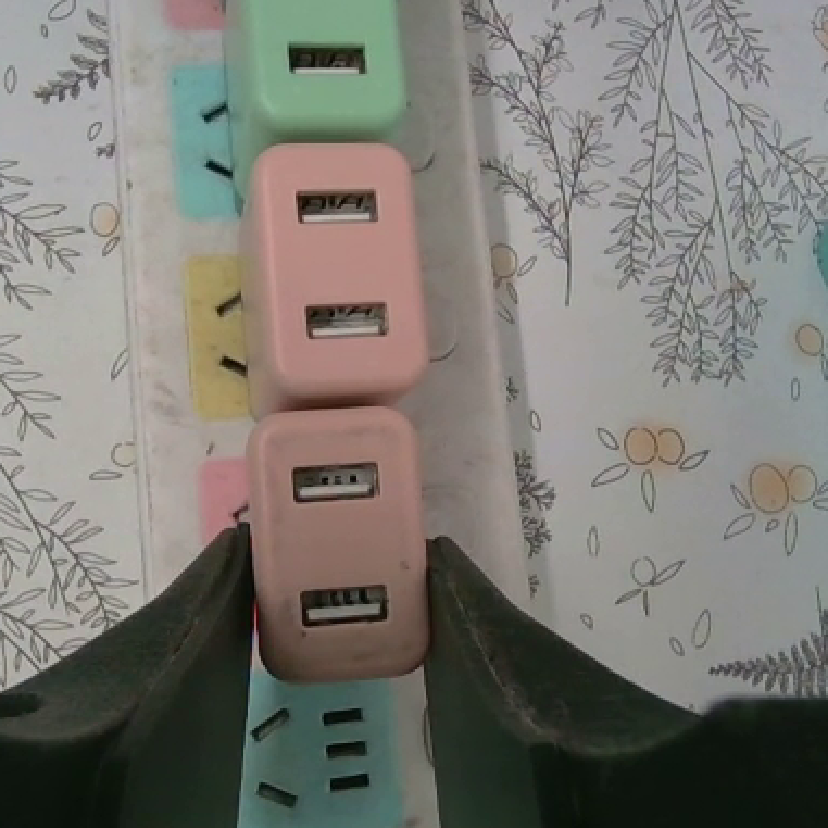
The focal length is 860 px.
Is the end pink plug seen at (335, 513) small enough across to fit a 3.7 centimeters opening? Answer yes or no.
Yes.
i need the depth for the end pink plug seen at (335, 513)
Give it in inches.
Close to 5.1 inches.
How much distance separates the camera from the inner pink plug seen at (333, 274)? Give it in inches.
Estimated at 5.1 inches.
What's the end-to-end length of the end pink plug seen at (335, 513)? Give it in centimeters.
Roughly 4.1 centimeters.
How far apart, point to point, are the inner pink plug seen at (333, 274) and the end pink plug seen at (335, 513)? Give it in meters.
Estimated: 0.036 meters.
